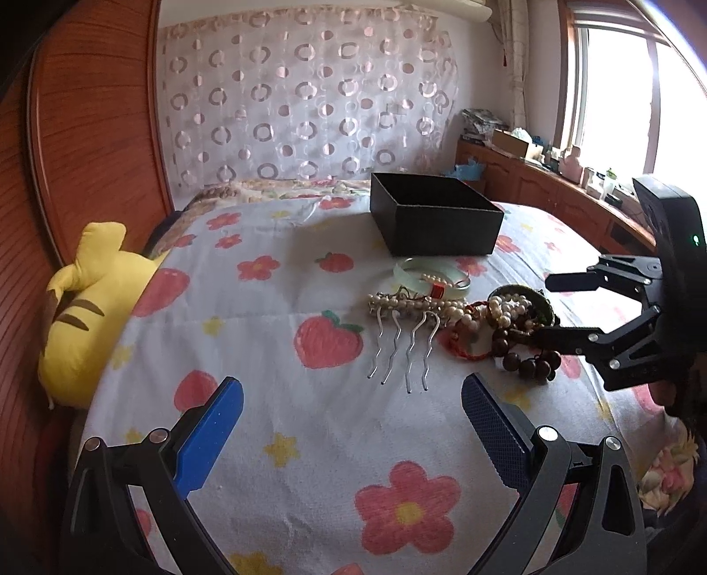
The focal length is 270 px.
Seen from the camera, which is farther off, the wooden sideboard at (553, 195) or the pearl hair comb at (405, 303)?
My answer is the wooden sideboard.
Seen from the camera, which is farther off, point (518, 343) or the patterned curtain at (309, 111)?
My answer is the patterned curtain at (309, 111).
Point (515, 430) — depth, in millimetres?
Somewhere near 66 millimetres.
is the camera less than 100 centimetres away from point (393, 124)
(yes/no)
no
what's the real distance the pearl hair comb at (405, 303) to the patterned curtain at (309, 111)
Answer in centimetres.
200.7 centimetres or so.
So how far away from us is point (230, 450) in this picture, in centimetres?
12.4 centimetres.
